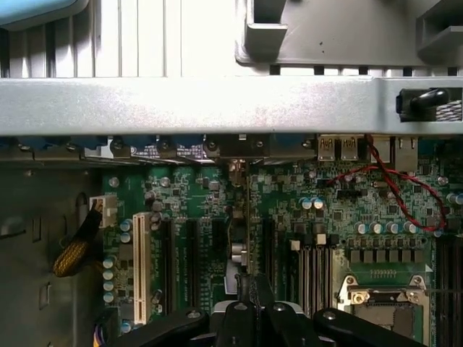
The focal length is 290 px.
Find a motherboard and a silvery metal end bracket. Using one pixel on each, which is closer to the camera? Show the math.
Motherboard: at (327, 230), depth ≈ 23.4 cm
Silvery metal end bracket: at (264, 30), depth ≈ 21.0 cm
Compare the depths: 21.0 < 23.4
Answer: silvery metal end bracket
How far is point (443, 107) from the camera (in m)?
0.08
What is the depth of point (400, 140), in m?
0.20
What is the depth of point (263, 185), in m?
0.23
